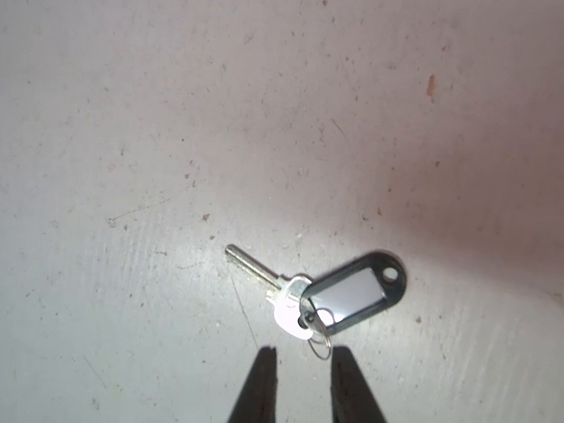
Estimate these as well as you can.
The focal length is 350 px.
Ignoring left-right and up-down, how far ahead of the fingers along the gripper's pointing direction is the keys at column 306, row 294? 56 millimetres ahead.
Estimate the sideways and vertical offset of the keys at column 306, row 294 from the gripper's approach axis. You'd move 1 millimetre right and 31 millimetres down.
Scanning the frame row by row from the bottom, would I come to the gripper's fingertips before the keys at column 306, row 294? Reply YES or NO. YES.
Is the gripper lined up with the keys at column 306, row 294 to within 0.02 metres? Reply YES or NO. NO
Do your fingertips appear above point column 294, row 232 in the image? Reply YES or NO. NO.
